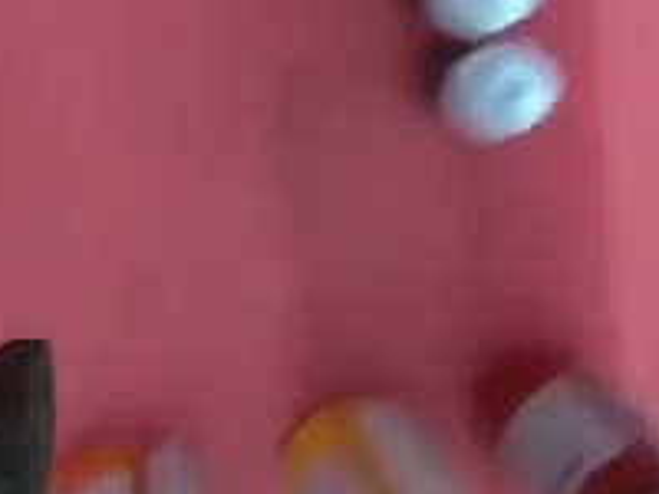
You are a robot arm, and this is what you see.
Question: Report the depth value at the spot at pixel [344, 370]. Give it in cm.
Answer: Roughly 26.3 centimetres.

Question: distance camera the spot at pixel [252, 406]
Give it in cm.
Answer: Around 26.1 centimetres.

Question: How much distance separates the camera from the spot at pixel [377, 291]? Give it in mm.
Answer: The depth is 260 millimetres.

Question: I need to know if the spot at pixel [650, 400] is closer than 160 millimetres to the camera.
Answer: no

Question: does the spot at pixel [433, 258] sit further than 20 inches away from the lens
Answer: no

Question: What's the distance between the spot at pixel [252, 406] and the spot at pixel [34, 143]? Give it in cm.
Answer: Somewhere around 8.2 centimetres.

